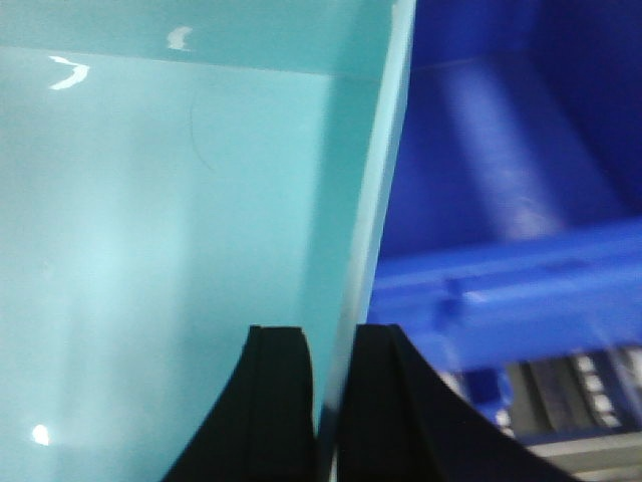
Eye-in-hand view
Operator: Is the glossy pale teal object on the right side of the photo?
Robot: No, the glossy pale teal object is on the left side.
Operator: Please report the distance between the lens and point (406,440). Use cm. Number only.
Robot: 7.6
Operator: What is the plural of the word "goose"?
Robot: Geese
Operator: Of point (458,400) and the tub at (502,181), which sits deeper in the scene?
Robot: tub at (502,181)
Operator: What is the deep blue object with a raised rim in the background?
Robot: It looks like a plastic bin or tray.
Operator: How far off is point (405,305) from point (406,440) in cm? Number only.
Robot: 17.6
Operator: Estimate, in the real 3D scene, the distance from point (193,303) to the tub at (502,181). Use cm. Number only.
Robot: 36.5
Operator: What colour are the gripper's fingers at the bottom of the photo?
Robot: Black
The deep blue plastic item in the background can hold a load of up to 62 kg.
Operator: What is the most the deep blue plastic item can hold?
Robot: 62 kg
